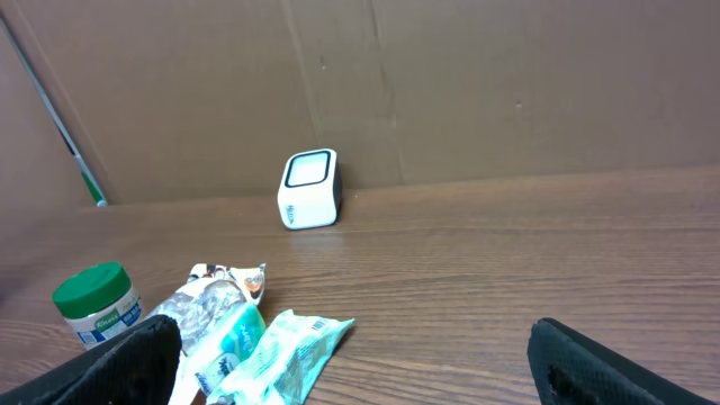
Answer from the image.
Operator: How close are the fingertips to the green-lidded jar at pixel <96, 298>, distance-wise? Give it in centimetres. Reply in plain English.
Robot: roughly 38.2 centimeters
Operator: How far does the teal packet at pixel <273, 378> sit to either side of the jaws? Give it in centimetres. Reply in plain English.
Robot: 6.4 centimeters left, approximately.
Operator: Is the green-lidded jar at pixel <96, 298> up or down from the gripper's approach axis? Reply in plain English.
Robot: Move the gripper down.
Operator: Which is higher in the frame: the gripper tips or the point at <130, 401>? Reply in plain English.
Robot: In the frame, the gripper tips appear higher than the point at <130, 401>.
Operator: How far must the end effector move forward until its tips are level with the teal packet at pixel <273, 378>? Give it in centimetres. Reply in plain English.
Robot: Approx. 12.4 centimeters.
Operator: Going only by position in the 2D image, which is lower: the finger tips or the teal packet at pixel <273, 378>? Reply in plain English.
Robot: The teal packet at pixel <273, 378> is lower in the 2D image.
